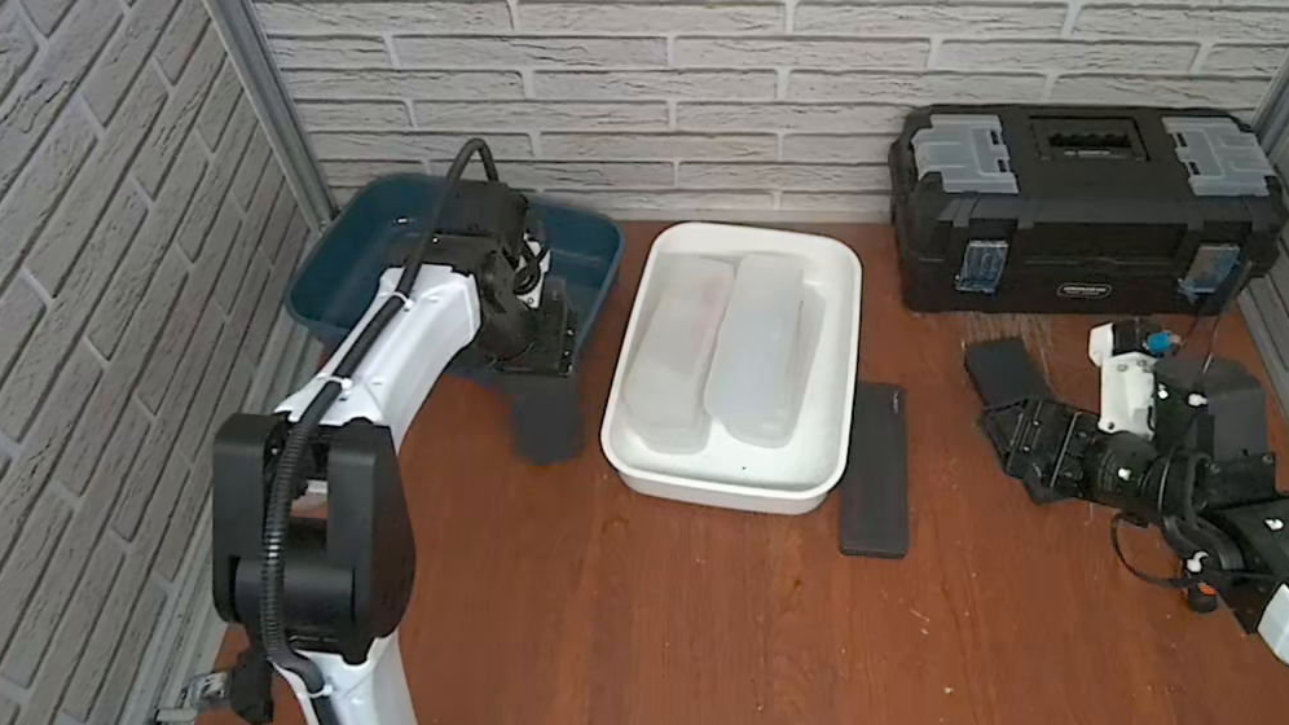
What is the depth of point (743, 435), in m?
1.007
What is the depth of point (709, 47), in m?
1.089
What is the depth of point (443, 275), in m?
0.661
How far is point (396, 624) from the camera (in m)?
0.544
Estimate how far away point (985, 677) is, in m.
0.868
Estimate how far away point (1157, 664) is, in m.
0.875
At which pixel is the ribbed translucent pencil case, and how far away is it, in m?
(764, 387), 0.971 m
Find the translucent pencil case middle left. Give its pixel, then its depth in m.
(676, 346), 0.995 m
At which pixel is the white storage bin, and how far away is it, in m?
(803, 473), 0.980 m
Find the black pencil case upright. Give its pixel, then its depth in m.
(874, 497), 0.959 m
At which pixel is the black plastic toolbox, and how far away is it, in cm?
(997, 209), 101.2 cm
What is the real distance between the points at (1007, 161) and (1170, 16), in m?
0.244
